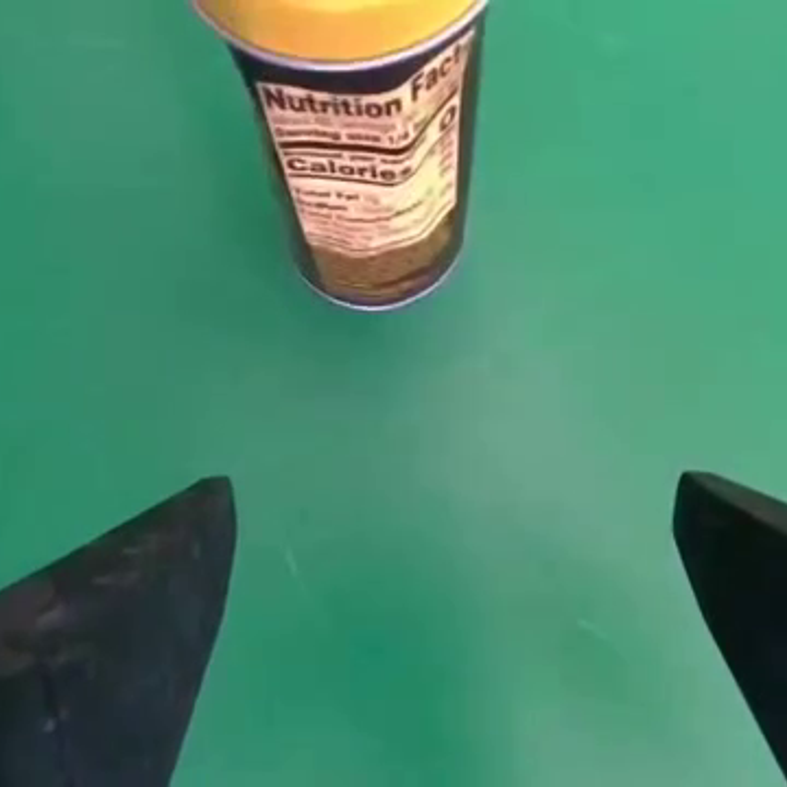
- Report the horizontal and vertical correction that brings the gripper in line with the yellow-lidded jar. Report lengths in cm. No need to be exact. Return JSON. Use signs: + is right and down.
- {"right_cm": -1, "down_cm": -6}
